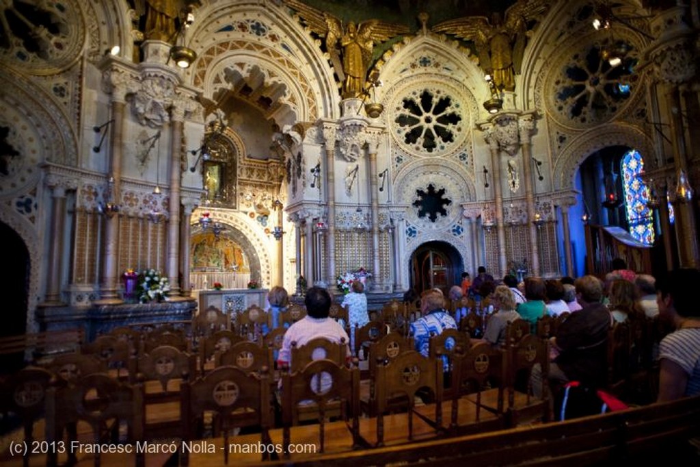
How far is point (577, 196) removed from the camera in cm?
1455

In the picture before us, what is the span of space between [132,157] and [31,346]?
5.06 metres

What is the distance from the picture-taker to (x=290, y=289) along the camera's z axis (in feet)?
59.0

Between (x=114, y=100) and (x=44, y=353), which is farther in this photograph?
(x=114, y=100)

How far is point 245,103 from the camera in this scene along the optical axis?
62.0ft

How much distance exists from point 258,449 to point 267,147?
17.6 meters

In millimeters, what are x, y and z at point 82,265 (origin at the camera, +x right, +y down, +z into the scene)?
(-6147, 730, 9281)

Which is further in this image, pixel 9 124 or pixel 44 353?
pixel 9 124

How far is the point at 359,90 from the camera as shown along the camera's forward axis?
572 inches

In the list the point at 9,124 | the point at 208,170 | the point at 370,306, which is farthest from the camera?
the point at 208,170

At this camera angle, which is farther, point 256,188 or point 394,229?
point 256,188

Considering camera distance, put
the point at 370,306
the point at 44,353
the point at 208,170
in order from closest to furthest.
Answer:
the point at 44,353 < the point at 370,306 < the point at 208,170

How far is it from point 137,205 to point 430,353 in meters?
9.28

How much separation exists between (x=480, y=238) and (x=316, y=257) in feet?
21.0

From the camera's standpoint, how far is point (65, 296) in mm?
8961

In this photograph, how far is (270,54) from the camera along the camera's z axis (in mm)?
14016

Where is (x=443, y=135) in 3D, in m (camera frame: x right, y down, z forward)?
(3.82, -3.99, 16.42)

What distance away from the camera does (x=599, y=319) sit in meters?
3.56

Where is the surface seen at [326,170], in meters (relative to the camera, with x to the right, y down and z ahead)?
(-0.85, -2.27, 14.52)

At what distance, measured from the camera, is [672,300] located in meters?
2.61

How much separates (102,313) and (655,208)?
47.2ft

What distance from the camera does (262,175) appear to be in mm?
18469

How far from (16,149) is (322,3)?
36.1 ft
